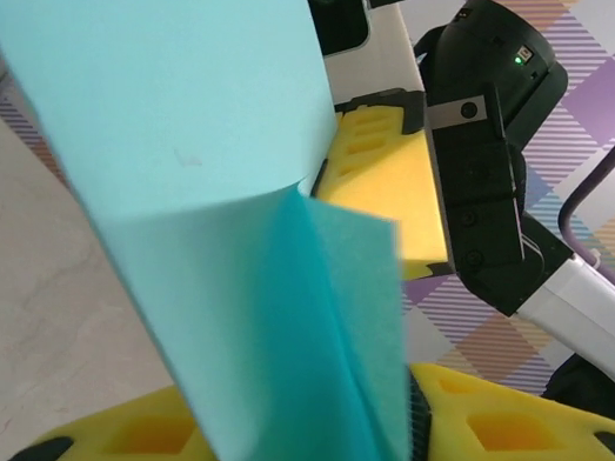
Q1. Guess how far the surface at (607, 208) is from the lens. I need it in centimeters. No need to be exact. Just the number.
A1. 60

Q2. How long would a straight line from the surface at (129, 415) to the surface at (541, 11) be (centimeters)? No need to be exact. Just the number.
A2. 66

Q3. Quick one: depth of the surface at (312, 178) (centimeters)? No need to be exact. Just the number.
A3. 11

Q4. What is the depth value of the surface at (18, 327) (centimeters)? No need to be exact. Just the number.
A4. 47

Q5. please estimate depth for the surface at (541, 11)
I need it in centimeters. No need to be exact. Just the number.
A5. 56

